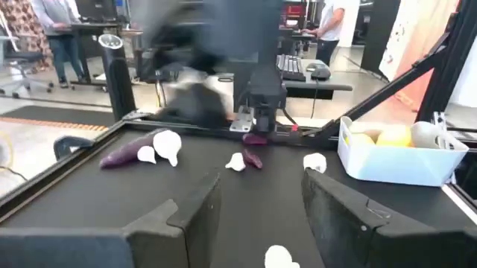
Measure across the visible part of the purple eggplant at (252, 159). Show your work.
True span: about 5.1 cm
Edge pixels: (242, 153), (262, 165)
Span in the image = sqrt((262 - 242)^2 + (165 - 153)^2) = 23 px
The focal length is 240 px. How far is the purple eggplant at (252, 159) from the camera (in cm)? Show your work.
Depth = focal length * true span / span in the image = 240 * 5.1 / 23 = 53.2 cm
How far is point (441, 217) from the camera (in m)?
0.376
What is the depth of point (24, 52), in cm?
345.8
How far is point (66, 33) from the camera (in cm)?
345.2
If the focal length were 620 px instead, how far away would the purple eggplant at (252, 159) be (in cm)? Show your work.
Depth = focal length * true span / span in the image = 620 * 5.1 / 23 = 137.5 cm
